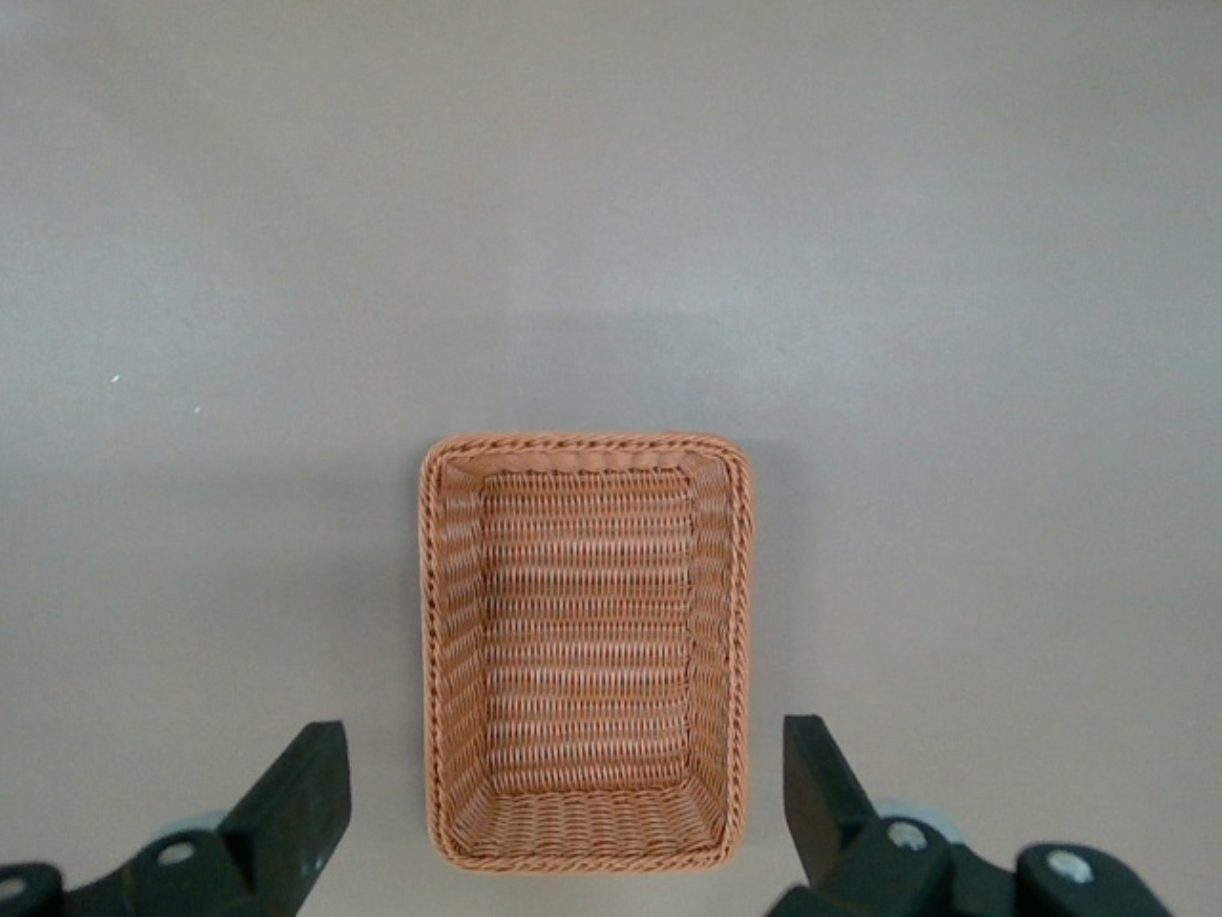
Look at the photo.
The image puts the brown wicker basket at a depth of 60.0 cm.
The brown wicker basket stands 5.8 cm high.
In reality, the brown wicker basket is 23.7 cm wide.
